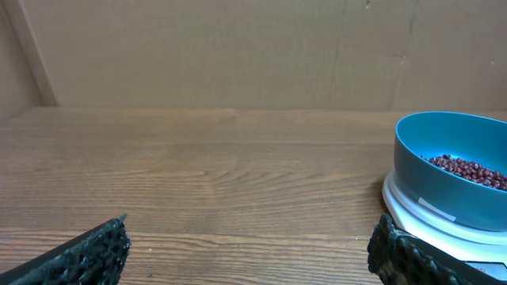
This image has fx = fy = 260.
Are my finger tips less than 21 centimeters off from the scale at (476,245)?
Nope.
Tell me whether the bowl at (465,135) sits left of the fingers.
Nope.
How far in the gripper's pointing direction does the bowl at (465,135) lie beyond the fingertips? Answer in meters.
Approximately 0.238 meters.
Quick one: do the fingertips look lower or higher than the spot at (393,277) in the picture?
Higher.
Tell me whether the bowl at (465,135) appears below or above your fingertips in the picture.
Above.
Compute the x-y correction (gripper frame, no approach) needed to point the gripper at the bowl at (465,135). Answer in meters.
Right: 0.281 meters / down: 0.067 meters.
